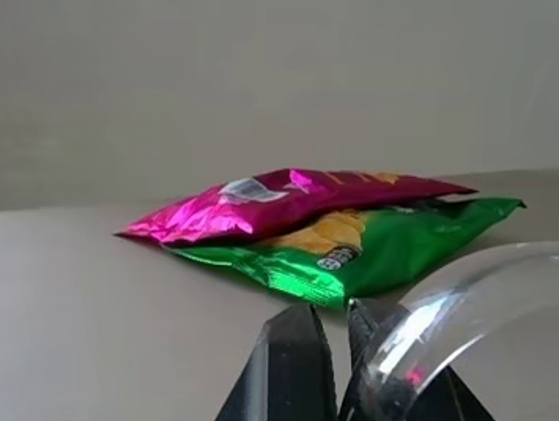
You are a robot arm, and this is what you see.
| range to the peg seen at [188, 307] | no peg in this image |
